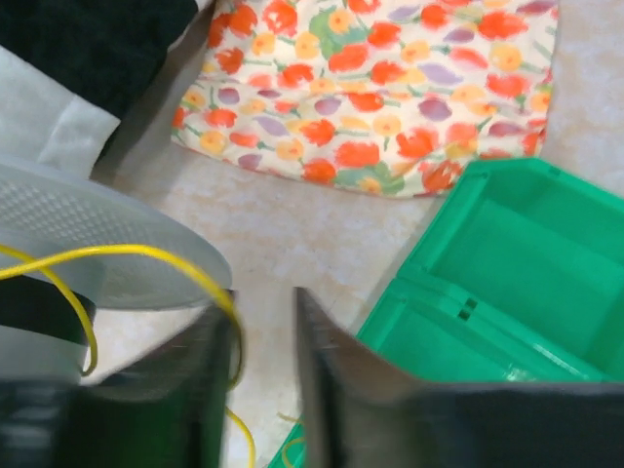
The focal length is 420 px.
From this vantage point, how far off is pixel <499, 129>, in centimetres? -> about 39.8 cm
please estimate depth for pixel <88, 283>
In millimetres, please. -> about 170 mm
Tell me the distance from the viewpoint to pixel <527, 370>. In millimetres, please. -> about 286 mm
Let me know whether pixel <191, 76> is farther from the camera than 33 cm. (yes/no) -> yes
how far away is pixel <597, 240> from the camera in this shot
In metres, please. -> about 0.347 m
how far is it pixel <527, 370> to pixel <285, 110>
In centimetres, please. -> about 31.6 cm
